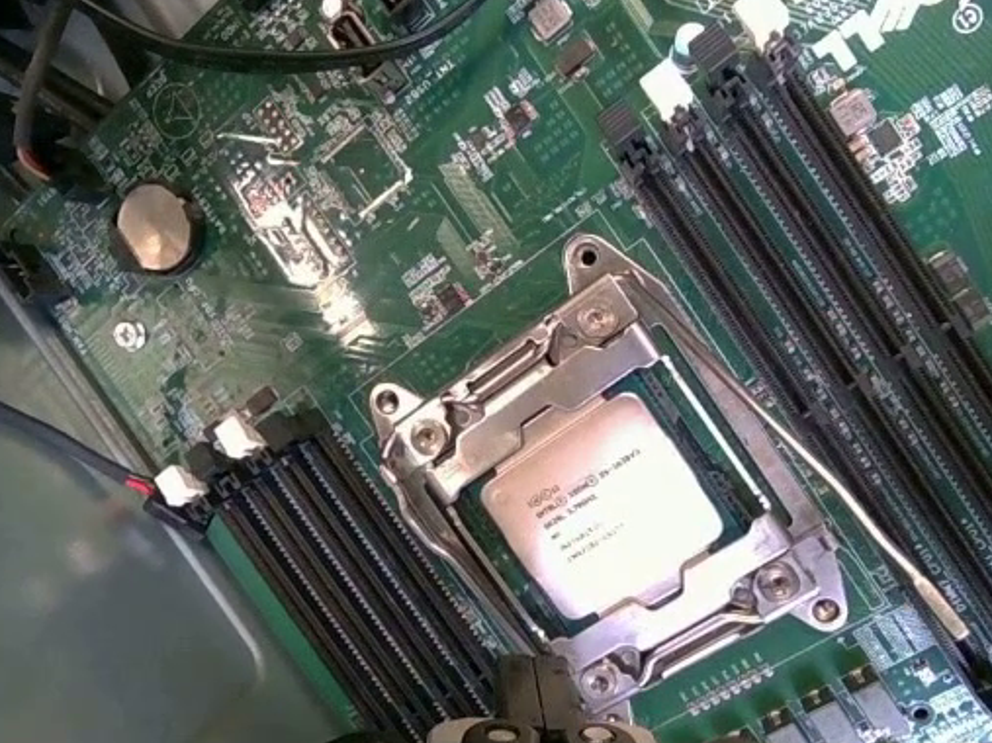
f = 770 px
Q: Measuring how far the coin battery at (157, 227) is from the cpu, with the tape's end hooked on the cpu, which way does the tape run across the photo: right or left?
A: left
Q: Is a rightward move in the image the correct choice for getting from the coin battery at (157, 227) to the cpu?
A: yes
